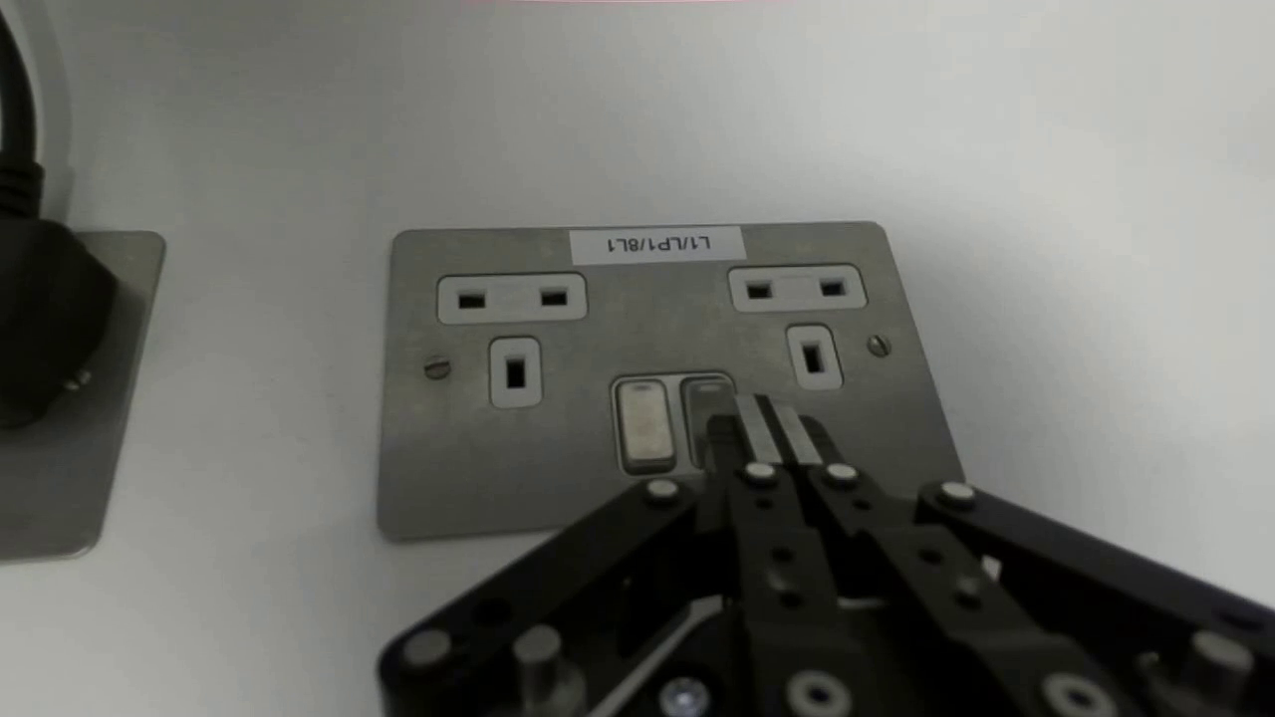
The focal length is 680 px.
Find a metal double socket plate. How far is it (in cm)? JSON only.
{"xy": [493, 469], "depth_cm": 16.6}
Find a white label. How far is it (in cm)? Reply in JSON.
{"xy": [661, 245], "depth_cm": 20.0}
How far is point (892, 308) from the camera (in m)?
0.199
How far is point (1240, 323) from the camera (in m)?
0.208
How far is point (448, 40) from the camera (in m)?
0.227
